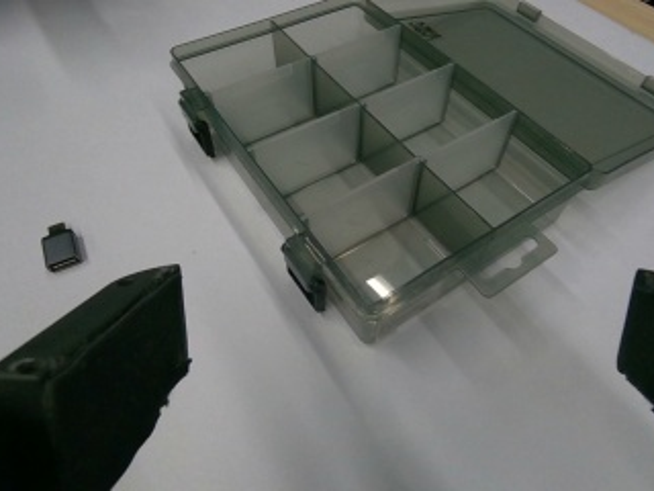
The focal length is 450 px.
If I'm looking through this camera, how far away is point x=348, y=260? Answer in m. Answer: I'd say 0.220 meters.
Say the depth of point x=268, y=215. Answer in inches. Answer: 9.4 inches from the camera.
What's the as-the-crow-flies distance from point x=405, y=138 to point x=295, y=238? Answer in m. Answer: Roughly 0.118 meters in a straight line.
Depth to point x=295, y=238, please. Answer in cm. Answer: It's roughly 18.7 centimeters from the lens.
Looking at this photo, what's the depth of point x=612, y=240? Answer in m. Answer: Roughly 0.224 meters.
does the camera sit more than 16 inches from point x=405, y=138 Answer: no
